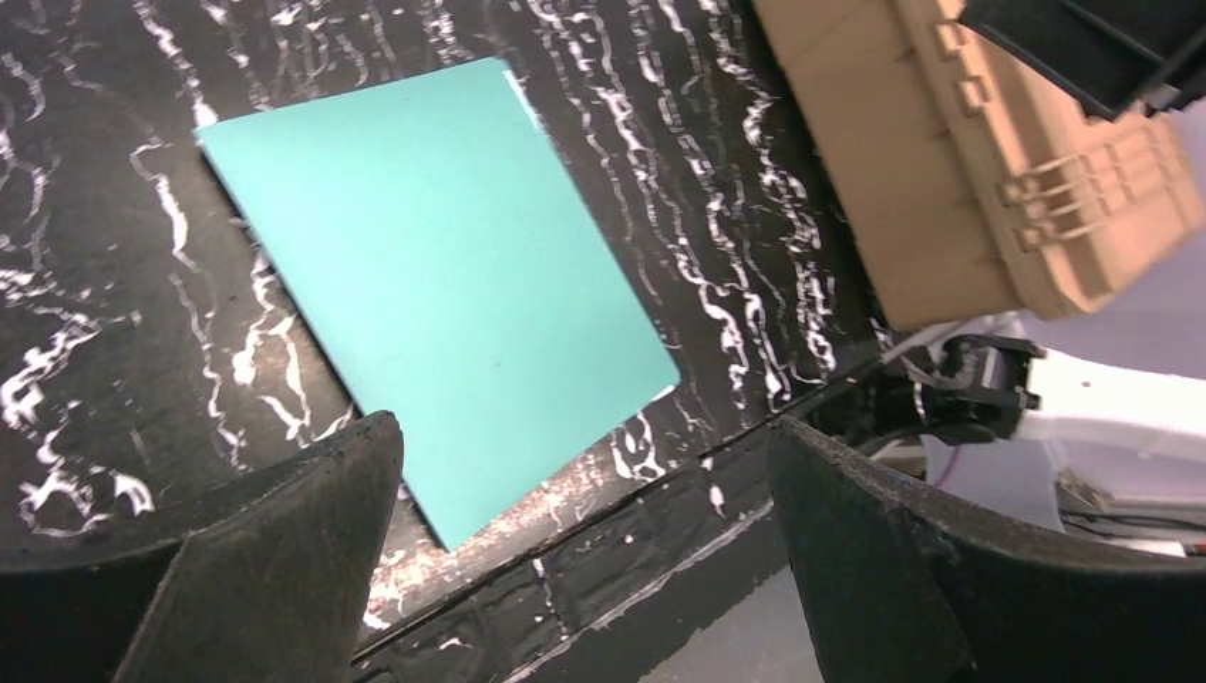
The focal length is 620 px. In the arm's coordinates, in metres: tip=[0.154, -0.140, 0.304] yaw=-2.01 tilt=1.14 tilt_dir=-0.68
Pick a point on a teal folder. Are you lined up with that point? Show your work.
Teal folder: pixel (400, 185)
Spot straight below the gripper: (380, 455)
Offset right in the image ~ 0.001 m
Offset up in the image ~ 0.191 m
Image right, in the arm's axes = (cos(yaw), sin(yaw)) = (cos(-2.01), sin(-2.01)) = (-0.425, -0.905)
Image up, in the arm's axes = (-sin(yaw), cos(yaw)) = (0.905, -0.425)
Move = offset right * image right + offset up * image up = 0.001 * (-0.425, -0.905) + 0.191 * (0.905, -0.425) = (0.172, -0.082) m
New position = tip + move = (0.154, -0.140) + (0.172, -0.082) = (0.326, -0.222) m
Distance to move = sqrt(0.172**2 + (-0.082)**2) = 0.191 m
Lined up (within 0.02 m)? 0.191 >= 0.02, so no
